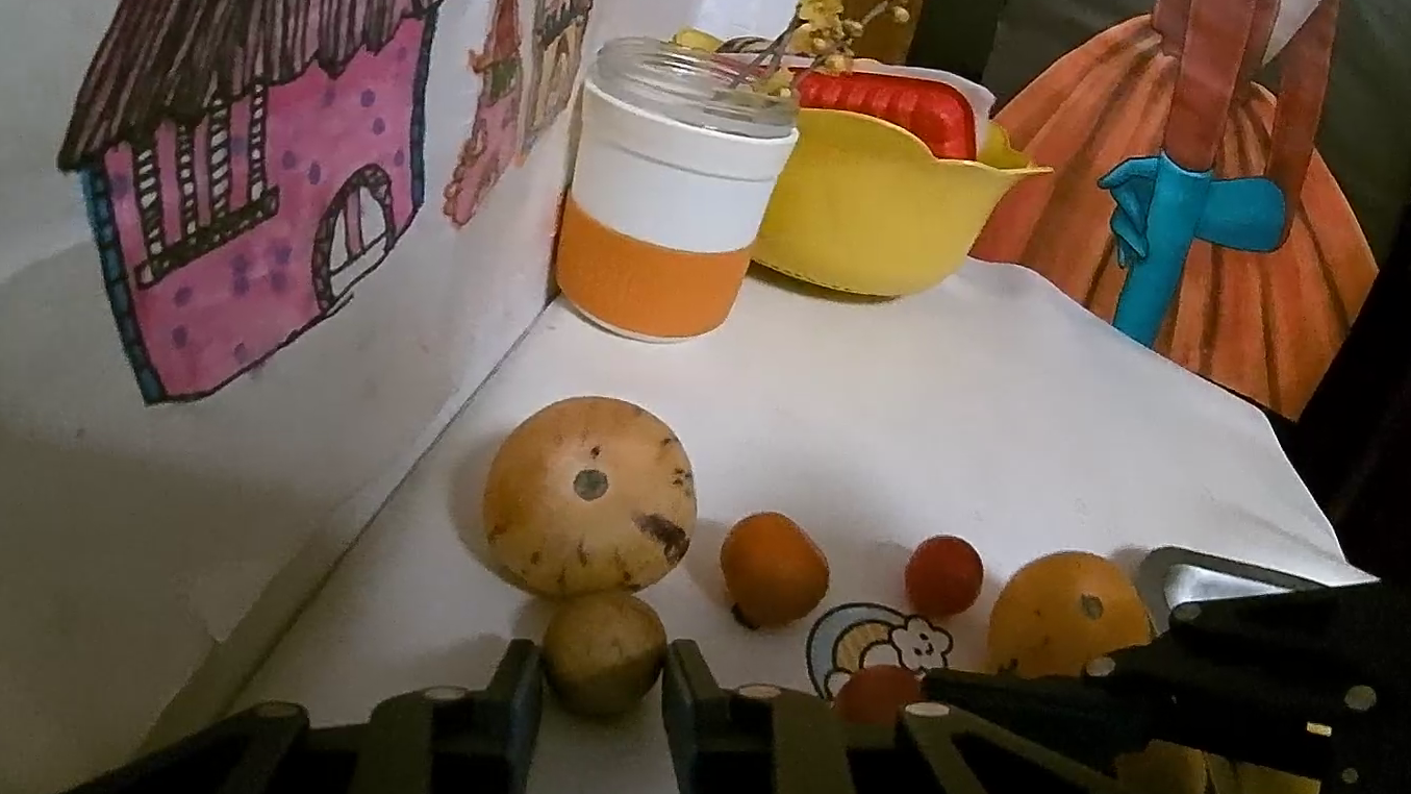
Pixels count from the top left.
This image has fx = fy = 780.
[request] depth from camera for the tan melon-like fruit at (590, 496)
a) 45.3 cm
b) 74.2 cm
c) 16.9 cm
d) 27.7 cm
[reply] c
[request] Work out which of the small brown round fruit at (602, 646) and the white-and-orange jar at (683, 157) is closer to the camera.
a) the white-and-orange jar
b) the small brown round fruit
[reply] b
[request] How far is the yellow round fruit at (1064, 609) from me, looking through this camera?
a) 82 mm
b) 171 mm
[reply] b
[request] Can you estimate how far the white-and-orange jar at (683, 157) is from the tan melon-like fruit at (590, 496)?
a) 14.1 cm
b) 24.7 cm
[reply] a
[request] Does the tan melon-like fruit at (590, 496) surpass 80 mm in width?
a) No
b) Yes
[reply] a
